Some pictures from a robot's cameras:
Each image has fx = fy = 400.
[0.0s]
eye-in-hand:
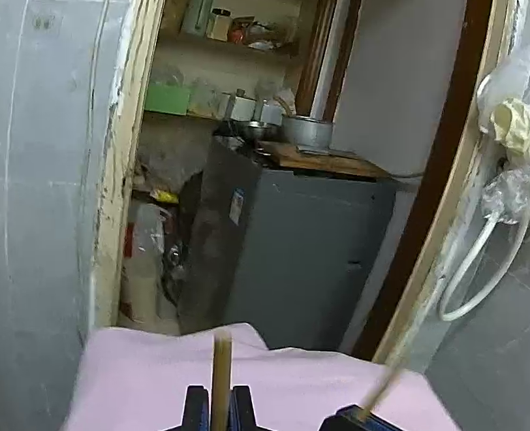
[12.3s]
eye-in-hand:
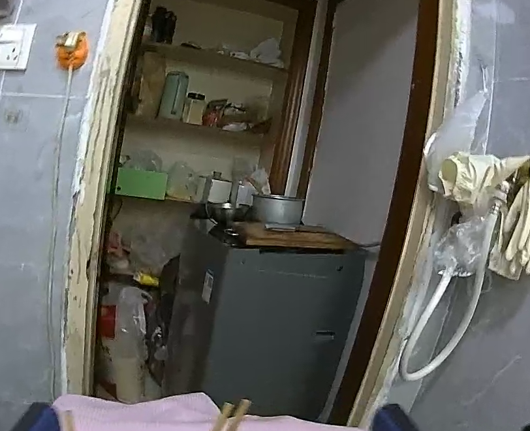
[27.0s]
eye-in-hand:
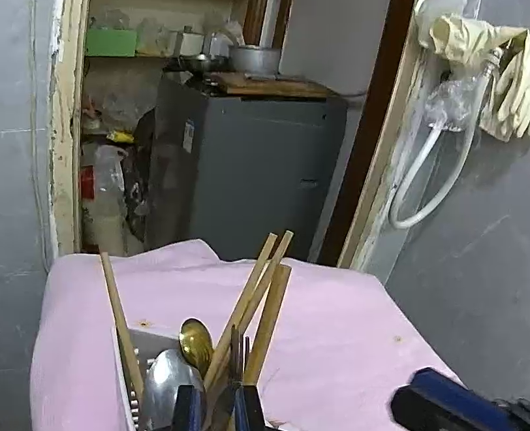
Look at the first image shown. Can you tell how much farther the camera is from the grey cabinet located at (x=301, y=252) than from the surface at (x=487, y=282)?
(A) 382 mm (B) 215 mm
A
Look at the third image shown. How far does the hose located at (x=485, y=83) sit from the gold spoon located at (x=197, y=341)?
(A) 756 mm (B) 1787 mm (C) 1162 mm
A
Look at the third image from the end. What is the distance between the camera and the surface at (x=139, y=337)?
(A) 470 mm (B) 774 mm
A
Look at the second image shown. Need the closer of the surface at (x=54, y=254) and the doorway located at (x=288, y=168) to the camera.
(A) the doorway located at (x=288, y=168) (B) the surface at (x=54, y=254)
B
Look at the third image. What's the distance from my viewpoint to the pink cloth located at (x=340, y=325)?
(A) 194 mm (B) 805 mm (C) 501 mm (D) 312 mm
C
